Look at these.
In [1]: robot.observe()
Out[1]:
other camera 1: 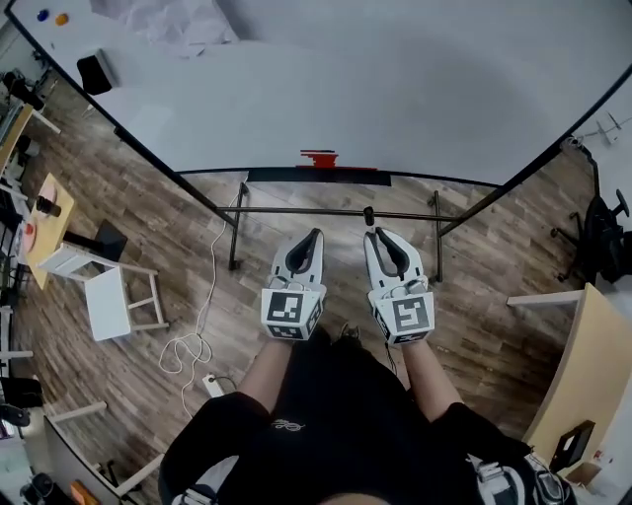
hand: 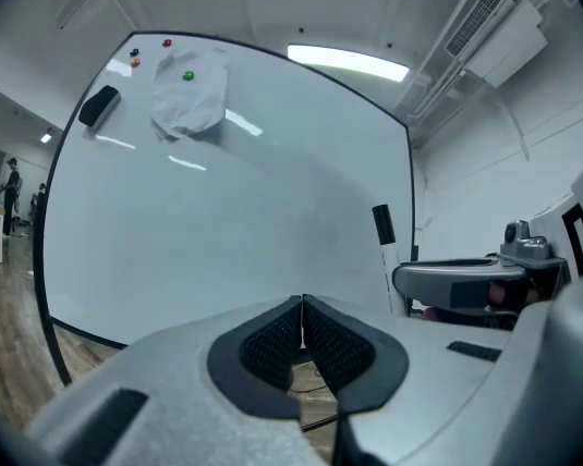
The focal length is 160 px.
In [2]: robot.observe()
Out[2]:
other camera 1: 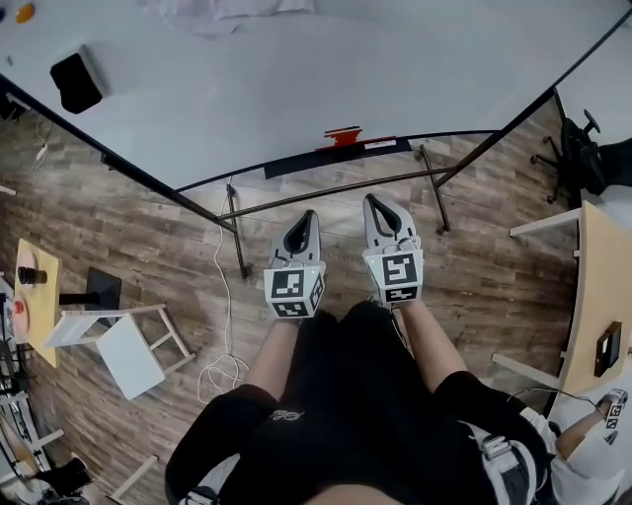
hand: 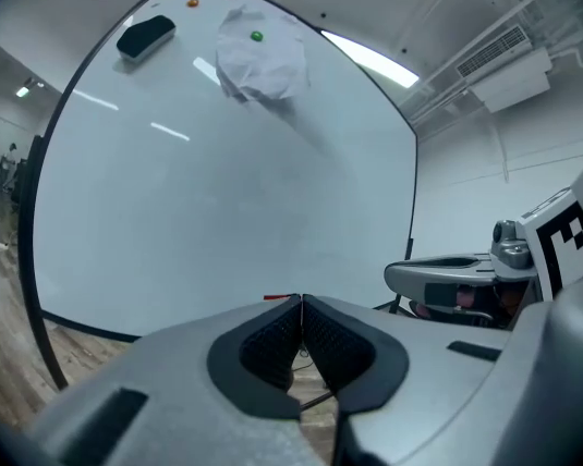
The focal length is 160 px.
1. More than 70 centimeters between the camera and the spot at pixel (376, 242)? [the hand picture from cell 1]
Nope
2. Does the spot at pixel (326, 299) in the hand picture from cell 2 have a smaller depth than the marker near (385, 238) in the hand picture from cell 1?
Yep
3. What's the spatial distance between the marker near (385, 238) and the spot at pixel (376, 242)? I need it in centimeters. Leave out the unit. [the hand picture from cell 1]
40.5
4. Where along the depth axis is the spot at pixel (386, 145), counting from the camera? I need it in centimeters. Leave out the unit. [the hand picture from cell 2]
51.8
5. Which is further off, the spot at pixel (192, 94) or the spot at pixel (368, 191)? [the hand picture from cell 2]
spot at pixel (368, 191)
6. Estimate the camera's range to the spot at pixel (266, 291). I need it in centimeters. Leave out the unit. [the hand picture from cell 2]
35.5
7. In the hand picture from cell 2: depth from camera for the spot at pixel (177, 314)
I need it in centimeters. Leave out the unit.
26.6
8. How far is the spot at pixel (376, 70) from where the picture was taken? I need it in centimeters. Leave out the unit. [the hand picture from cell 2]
103.1
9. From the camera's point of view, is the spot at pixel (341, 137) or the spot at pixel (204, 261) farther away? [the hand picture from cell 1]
spot at pixel (341, 137)
